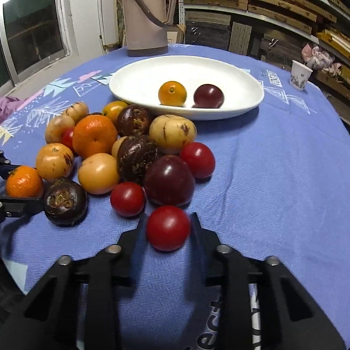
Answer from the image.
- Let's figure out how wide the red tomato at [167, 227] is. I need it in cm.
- roughly 3.0cm
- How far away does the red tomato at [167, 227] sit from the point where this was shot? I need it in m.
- roughly 0.100m
